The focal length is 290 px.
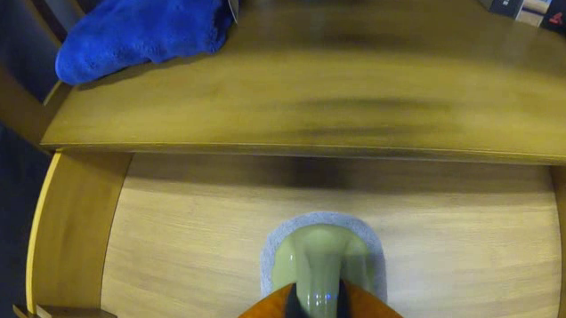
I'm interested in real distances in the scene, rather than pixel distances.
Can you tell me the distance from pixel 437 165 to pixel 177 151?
0.243 m

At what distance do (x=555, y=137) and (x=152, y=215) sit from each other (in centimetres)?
38.1

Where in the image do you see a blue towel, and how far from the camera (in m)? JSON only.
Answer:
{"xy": [149, 20], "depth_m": 0.179}

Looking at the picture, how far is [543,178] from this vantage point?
23.3 centimetres

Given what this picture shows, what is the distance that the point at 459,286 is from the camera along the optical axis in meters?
0.205

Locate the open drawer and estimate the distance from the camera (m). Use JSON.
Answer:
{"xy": [185, 259], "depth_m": 0.268}

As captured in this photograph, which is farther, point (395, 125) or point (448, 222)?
point (448, 222)

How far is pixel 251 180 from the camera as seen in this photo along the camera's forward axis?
0.299 metres

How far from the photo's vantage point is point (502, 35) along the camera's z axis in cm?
19.4

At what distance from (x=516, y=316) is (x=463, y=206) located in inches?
5.92

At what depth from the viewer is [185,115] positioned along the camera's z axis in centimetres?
19.1

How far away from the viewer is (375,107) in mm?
167

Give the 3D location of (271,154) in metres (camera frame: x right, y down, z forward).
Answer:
(-0.007, -0.003, 0.172)

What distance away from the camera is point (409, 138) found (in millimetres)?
152

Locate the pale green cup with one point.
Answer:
(324, 268)

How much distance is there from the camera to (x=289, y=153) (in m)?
0.168

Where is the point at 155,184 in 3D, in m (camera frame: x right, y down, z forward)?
(-0.150, 0.032, 0.317)

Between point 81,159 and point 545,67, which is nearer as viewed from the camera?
point 545,67

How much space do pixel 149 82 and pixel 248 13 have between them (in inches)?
4.86

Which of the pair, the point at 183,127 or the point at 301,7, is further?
the point at 301,7
